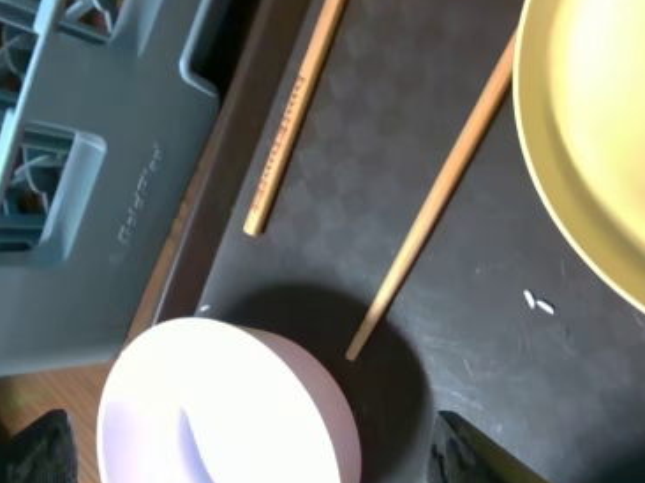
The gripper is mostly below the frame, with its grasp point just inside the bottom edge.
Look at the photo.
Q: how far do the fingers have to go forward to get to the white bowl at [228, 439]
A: 13.8 centimeters
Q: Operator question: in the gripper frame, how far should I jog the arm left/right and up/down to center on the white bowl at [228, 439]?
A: left 0.9 centimeters / down 12.3 centimeters
